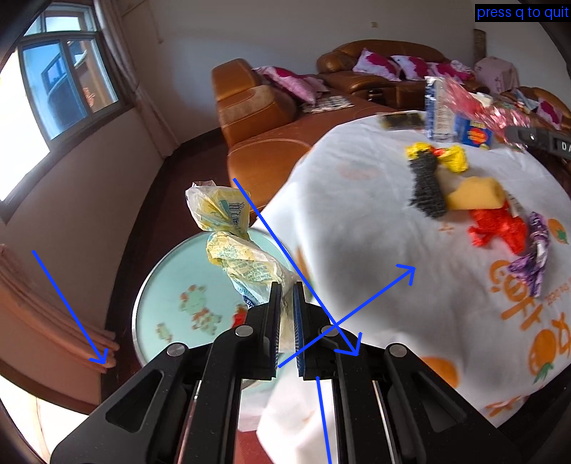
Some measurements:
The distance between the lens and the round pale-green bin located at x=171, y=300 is 294 millimetres.
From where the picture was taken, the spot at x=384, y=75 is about 1585 millimetres away.
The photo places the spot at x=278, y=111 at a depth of 1064 millimetres.
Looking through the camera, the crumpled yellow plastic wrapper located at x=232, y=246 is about 125 millimetres away.
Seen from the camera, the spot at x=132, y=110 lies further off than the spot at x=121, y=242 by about 353 millimetres.
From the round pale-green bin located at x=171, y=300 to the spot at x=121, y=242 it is 1289 millimetres.
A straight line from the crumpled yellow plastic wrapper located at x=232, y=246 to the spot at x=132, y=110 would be 2400 millimetres long.
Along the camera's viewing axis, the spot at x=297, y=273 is 223 millimetres out.
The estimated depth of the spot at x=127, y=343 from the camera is 811 millimetres.
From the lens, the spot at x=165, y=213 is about 1589 millimetres away.
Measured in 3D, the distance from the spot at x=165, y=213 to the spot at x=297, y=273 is 1695 millimetres.
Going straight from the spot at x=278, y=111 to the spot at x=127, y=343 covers 1466 millimetres.
